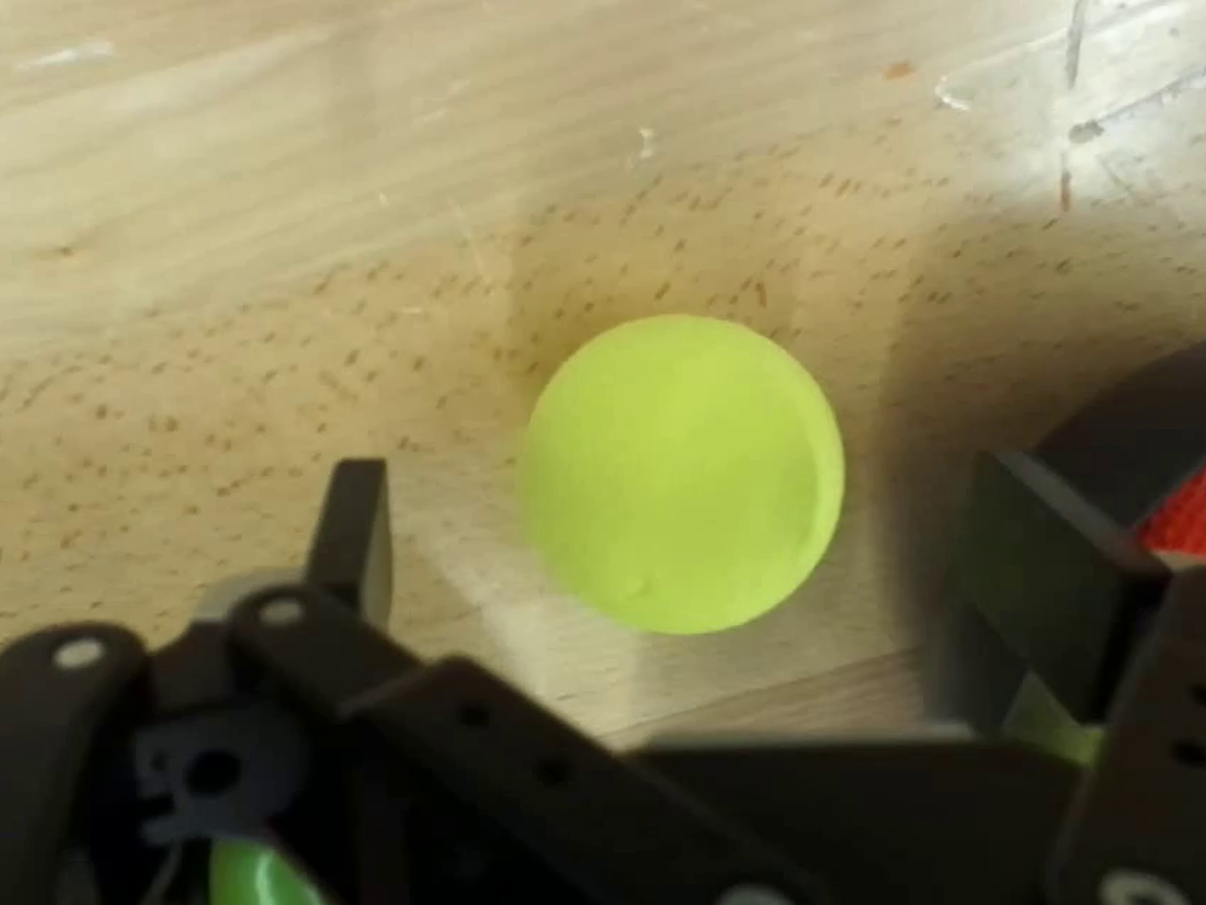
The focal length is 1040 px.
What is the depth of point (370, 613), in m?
0.123
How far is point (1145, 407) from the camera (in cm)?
19.2
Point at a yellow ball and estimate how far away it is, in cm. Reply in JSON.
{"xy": [679, 476], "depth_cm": 17.1}
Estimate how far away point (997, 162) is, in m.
0.214
